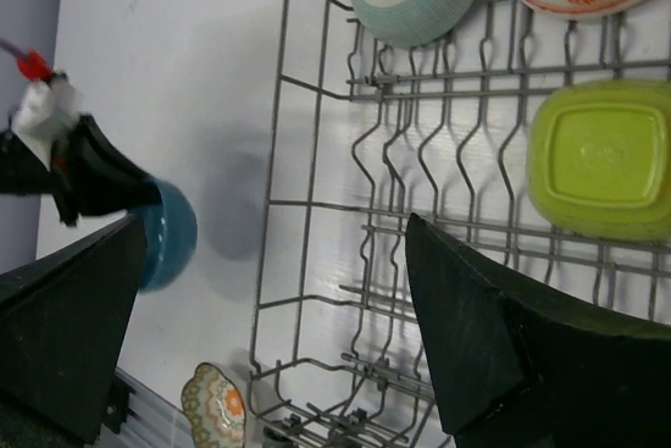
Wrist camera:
<question>The dish rack at pixel x=387, y=133 is fixed in place; which horizontal direction should the blue bowl at pixel x=171, y=221 be shifted to reach it?</question>
<answer>Right.</answer>
<question>The blue bowl at pixel x=171, y=221 remains still. In the picture, must the dish rack at pixel x=387, y=133 travel down or up to get to it?</question>
<answer>Down.</answer>
